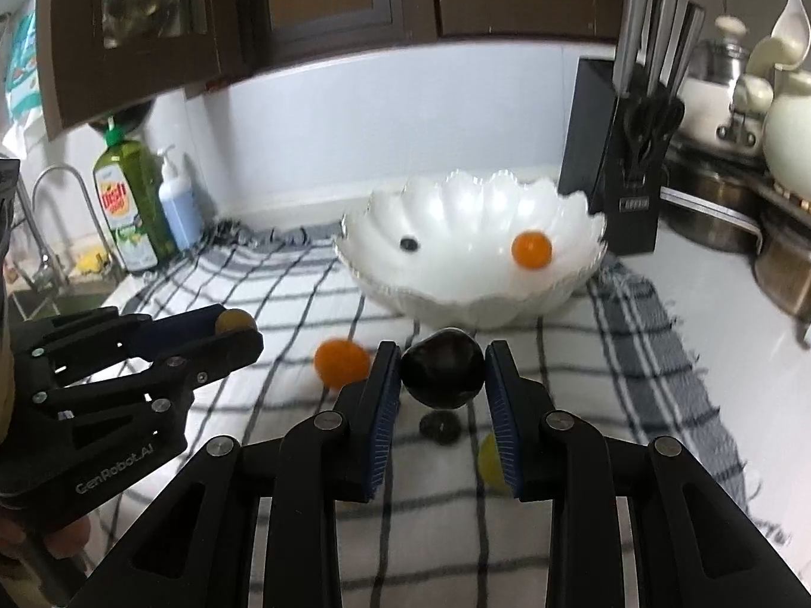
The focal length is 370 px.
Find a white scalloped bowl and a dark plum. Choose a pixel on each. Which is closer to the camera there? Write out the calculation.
White scalloped bowl: at (438, 212), depth ≈ 49.2 cm
Dark plum: at (444, 367), depth ≈ 11.4 cm
Depths: 11.4 < 49.2
Answer: dark plum
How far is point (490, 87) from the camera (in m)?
0.49
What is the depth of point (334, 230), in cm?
52.8
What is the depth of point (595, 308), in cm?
34.2
